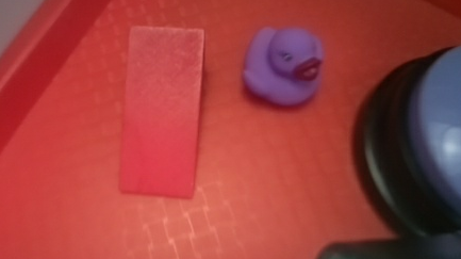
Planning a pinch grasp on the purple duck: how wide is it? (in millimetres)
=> approximately 30 mm
